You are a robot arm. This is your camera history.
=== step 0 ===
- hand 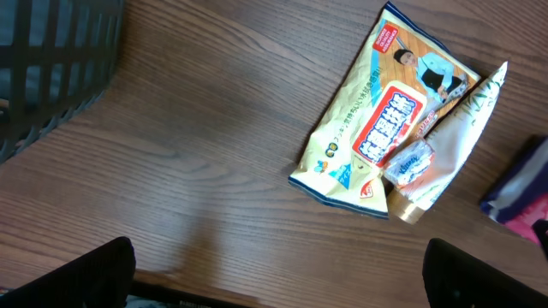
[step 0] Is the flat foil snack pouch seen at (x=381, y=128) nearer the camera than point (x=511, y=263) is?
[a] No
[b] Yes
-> [b]
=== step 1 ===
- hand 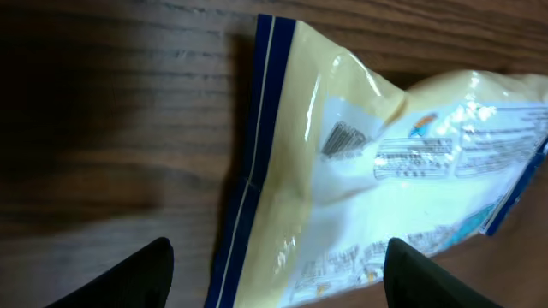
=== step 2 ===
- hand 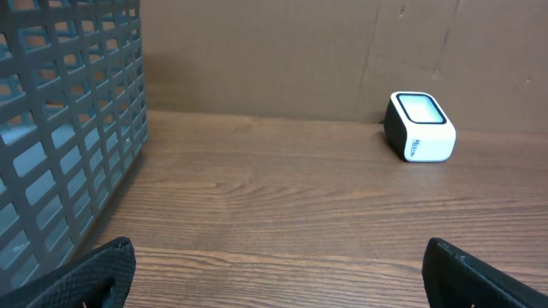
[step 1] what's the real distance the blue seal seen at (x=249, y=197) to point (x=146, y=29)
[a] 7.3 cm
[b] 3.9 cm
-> [a]
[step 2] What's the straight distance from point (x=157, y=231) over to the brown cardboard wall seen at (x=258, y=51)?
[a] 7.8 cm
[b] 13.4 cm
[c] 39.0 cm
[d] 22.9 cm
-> [c]
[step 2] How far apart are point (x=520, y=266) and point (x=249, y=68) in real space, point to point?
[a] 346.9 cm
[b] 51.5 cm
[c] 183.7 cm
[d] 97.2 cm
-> [b]
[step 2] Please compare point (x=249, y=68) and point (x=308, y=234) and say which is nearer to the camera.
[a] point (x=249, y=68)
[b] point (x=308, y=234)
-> [b]
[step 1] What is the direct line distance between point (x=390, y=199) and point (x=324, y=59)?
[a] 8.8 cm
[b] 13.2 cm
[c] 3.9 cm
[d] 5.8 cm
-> [a]
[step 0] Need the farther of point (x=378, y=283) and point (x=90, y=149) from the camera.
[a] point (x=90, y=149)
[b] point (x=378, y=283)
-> [b]
